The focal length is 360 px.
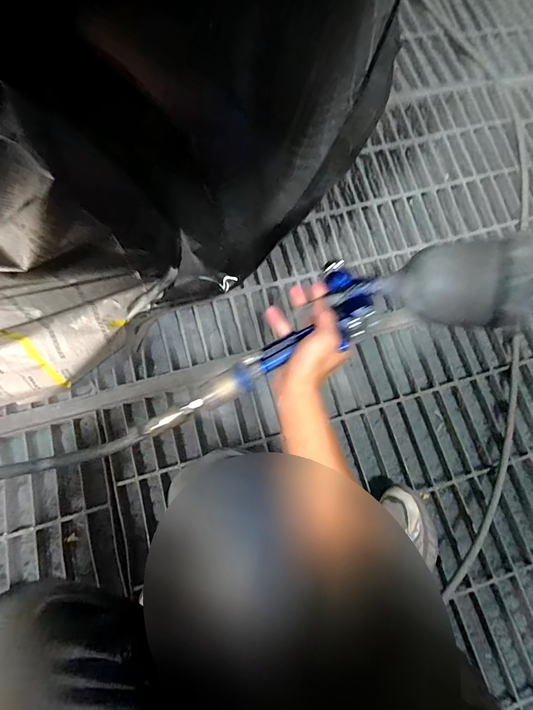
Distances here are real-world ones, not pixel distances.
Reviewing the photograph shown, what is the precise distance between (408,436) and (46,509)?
2.383 ft

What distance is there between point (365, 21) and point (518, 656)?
1013mm

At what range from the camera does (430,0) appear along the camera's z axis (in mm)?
995

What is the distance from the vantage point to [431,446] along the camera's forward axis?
743mm

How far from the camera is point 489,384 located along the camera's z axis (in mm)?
775

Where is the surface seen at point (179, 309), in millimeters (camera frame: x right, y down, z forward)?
(-190, -99, 780)

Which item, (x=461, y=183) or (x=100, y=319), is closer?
(x=100, y=319)

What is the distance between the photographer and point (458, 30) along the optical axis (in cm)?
97.2

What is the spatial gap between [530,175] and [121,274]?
3.201 ft

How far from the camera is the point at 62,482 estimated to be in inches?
27.54

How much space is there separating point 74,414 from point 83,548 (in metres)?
0.251

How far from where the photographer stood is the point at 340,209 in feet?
2.732

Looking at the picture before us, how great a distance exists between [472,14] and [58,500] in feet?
5.242

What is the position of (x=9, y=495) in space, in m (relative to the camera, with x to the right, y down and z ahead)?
(-0.485, 0.265, 0.684)

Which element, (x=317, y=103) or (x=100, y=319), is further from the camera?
(x=100, y=319)

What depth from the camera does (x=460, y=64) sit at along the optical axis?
3.096 feet

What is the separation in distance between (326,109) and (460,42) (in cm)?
86.2

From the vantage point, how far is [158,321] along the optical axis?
776mm

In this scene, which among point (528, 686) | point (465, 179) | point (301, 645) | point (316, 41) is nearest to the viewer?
point (301, 645)

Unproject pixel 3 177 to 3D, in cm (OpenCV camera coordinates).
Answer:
(-21.3, -14.4, 29.3)

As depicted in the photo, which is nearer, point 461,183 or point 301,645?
point 301,645

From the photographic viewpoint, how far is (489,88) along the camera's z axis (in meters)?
0.905

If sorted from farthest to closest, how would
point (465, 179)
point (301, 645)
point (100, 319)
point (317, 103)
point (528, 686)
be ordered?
point (465, 179) → point (528, 686) → point (100, 319) → point (317, 103) → point (301, 645)
